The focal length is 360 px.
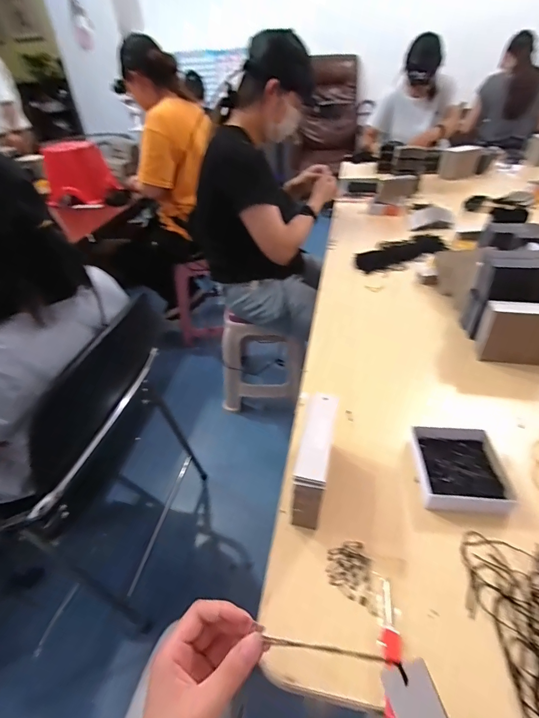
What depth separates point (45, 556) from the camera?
107.7 cm

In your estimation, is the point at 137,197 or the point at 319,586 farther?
the point at 137,197

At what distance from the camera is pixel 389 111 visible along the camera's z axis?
195.0 centimetres

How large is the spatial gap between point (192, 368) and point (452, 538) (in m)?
1.530

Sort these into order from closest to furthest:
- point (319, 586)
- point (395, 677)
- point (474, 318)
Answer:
point (395, 677) → point (319, 586) → point (474, 318)

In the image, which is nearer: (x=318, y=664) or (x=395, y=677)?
(x=395, y=677)

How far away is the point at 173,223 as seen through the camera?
61.29 inches

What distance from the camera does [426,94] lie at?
1823 millimetres

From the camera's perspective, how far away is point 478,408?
545 millimetres

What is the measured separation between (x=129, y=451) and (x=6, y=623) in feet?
1.794

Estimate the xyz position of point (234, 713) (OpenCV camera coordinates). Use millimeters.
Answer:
(-50, 509, 519)

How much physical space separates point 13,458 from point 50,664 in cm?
63.4

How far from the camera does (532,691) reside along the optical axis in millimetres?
300

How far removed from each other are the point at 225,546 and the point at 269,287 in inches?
32.61

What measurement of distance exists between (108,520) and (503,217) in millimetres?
1561

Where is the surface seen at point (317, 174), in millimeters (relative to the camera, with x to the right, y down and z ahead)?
(157, -598, 1171)

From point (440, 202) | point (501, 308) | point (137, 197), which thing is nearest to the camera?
point (501, 308)

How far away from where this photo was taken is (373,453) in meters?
0.490

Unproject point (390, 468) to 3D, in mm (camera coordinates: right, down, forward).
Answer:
(157, 143, 471)

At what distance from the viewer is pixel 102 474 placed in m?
0.849

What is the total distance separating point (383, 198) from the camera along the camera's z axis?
4.078ft

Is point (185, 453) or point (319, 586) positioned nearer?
point (319, 586)

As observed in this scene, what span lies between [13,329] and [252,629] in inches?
20.10
